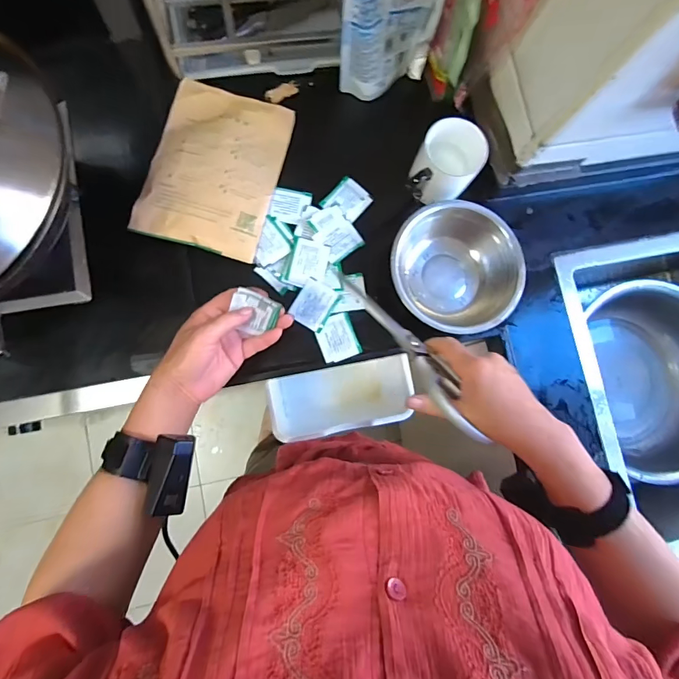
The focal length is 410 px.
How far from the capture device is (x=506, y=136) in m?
0.547

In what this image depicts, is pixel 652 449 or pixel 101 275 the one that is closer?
pixel 101 275

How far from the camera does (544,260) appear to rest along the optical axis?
0.611 metres

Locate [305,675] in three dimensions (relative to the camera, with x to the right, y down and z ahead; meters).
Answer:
(-0.017, 0.172, 0.209)

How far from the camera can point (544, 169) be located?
560 millimetres

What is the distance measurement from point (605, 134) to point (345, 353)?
1.381 ft

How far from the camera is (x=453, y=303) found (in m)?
0.569

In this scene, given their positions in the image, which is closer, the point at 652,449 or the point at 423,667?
the point at 423,667

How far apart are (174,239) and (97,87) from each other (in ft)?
0.882

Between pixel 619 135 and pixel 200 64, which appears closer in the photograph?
pixel 619 135

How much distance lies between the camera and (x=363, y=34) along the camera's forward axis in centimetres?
49.5

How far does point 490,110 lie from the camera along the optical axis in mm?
554

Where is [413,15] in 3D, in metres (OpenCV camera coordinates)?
(0.090, -0.397, 0.501)

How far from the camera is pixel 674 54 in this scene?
0.379 metres

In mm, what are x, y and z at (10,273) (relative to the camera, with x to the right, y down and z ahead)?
(-296, -60, 369)

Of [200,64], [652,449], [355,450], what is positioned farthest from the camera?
[652,449]

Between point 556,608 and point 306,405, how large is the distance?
1.518 ft

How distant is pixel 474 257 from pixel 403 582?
0.425 meters

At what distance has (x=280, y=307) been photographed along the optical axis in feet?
1.433

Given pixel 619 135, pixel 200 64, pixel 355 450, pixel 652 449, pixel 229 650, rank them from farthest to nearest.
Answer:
pixel 652 449, pixel 200 64, pixel 619 135, pixel 355 450, pixel 229 650

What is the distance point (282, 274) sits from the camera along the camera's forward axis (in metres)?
0.539

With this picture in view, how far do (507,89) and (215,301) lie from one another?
1.484 feet

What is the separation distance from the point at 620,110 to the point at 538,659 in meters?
0.537
